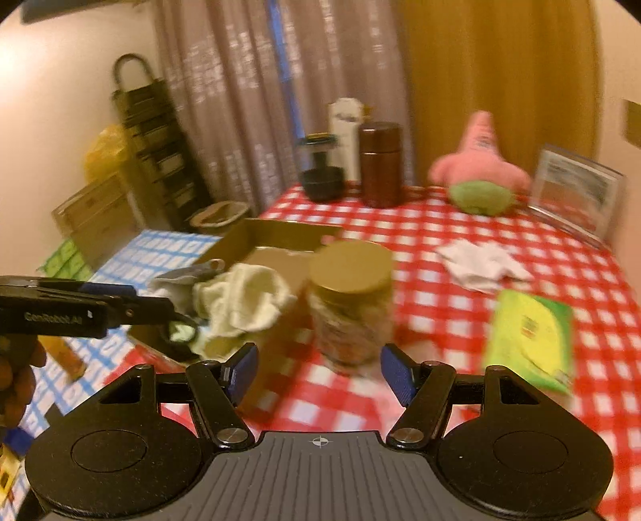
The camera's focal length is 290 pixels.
**For this image, determine the depth of the spot at pixel column 333, row 188.**
Roughly 0.71 m

**For this image, determine the depth of the white cloth at column 479, row 263.**
Roughly 0.44 m

**For this image, determine the depth of the spot at pixel column 194, row 107.**
Roughly 1.73 m

**For this image, determine the depth of the spot at pixel column 256, row 130.**
Roughly 1.68 m

**For this image, determine the depth of the spot at pixel column 379, row 285.**
Roughly 0.27 m

